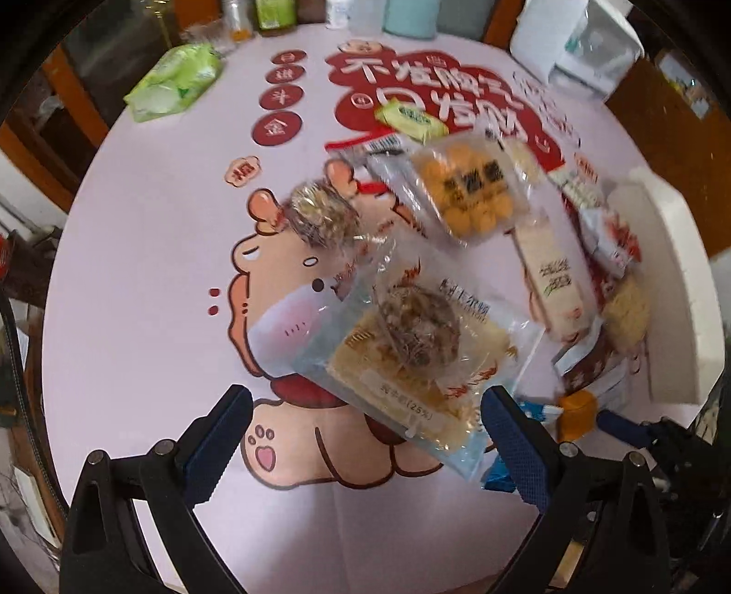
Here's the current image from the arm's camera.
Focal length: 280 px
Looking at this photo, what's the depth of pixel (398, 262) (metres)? Roughly 0.196 meters.
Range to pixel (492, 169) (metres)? Approximately 0.193 meters.
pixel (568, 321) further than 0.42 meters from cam no
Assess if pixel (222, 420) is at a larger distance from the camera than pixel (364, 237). no
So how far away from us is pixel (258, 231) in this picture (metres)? Roughly 0.216 meters from the viewpoint.
